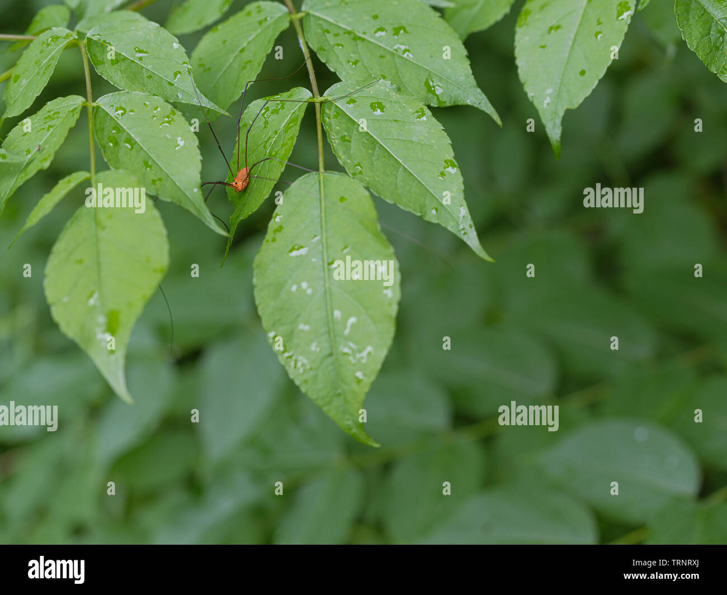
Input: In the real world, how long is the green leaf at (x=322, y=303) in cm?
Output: about 6.7 cm
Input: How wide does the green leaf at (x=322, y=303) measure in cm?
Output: about 3.7 cm
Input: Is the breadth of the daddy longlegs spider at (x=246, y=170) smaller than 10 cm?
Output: yes
